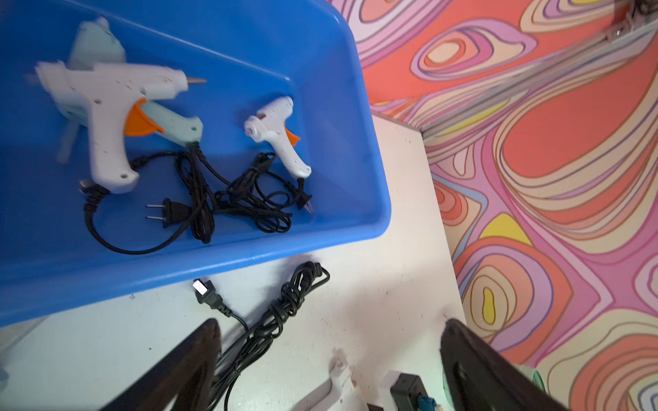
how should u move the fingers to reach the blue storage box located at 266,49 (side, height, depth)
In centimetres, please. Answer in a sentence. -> Along the gripper's own axes, the blue storage box is offset from the fingertips by 9.6 cm to the left, 12.4 cm up and 34.3 cm forward.
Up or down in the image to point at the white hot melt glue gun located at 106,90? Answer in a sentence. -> Pointing the TCP at the white hot melt glue gun located at 106,90 means moving it in the image up.
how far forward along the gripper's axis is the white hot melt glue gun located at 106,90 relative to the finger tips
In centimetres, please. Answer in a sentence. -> The gripper's remaining advance to be level with the white hot melt glue gun located at 106,90 is 15.8 cm.
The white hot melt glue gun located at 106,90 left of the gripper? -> Yes.
